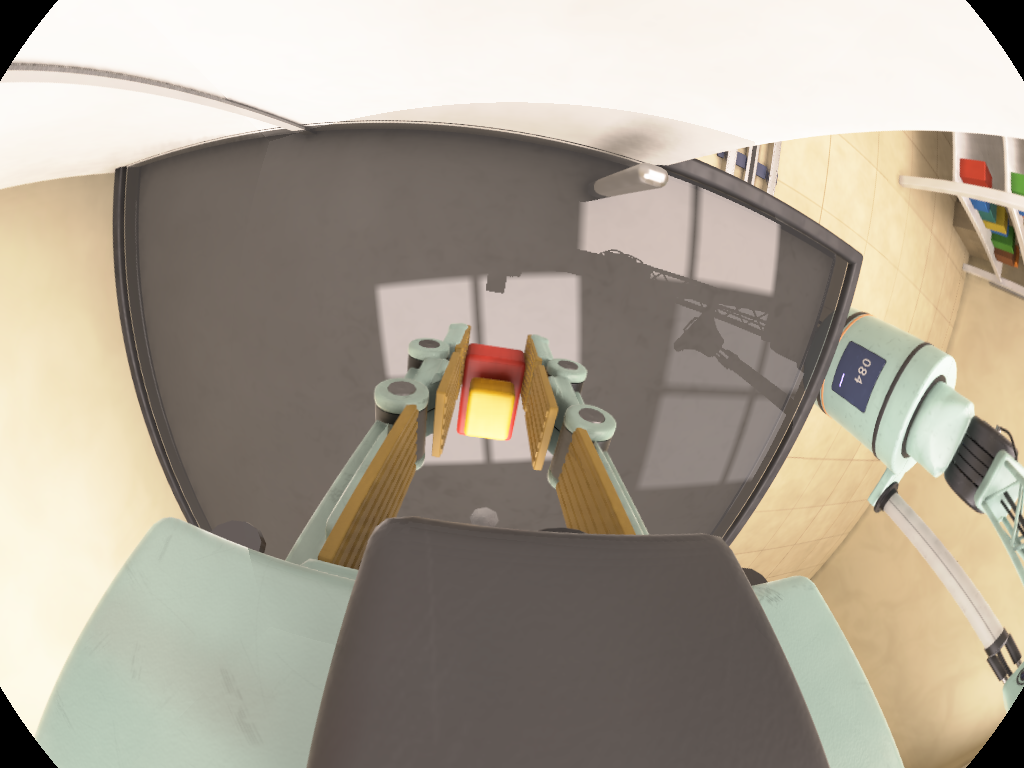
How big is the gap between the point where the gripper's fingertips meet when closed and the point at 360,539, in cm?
13.9

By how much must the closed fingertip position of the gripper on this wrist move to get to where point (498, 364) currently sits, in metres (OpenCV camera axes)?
(0.002, -0.002, 0.001)

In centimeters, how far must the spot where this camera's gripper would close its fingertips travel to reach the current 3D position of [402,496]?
10.3

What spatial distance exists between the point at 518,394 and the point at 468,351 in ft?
0.13

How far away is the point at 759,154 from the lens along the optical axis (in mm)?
1011

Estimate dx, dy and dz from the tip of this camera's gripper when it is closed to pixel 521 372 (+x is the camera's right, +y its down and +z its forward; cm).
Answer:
(1.5, 0.2, 0.4)

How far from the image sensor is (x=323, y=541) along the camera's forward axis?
0.07 meters

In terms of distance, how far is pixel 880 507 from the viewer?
0.47 meters

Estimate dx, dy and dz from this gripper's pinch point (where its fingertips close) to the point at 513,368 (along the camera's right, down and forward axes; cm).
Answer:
(1.1, 0.0, 0.3)

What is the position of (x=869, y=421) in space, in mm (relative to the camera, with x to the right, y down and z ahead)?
(747, 78, 480)

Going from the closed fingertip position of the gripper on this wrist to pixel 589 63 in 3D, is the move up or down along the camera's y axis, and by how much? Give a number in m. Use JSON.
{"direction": "up", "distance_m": 0.183}

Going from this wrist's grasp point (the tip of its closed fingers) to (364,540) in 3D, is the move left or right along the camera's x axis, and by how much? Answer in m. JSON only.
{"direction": "left", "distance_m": 0.028}

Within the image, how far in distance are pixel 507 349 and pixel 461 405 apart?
1.77 inches

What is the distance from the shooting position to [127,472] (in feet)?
1.86

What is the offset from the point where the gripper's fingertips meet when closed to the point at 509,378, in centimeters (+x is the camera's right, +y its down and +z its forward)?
(0.8, 0.6, 0.6)

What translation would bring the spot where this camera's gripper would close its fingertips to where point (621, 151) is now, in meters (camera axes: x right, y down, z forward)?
(0.135, -0.257, 0.133)

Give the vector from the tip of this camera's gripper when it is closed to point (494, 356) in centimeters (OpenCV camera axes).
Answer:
(0.0, -0.7, 0.3)

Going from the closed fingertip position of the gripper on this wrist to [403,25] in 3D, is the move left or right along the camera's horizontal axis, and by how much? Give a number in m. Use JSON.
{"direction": "left", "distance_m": 0.050}

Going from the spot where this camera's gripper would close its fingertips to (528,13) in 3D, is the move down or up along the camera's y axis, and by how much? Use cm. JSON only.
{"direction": "up", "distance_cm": 17.0}

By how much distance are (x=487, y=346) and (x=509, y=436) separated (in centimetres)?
5.9
